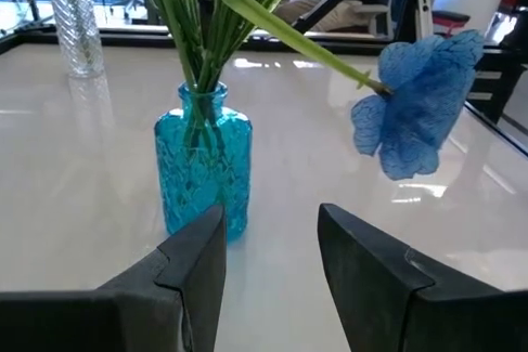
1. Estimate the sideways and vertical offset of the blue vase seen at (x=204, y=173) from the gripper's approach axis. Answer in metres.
In the end effector's frame, pointing the fingers straight at the blue vase seen at (x=204, y=173) calls for a shift of 0.033 metres to the left and 0.030 metres down.
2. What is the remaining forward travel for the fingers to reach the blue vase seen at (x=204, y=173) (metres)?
The approach depth from the fingertips to the blue vase seen at (x=204, y=173) is about 0.113 metres.
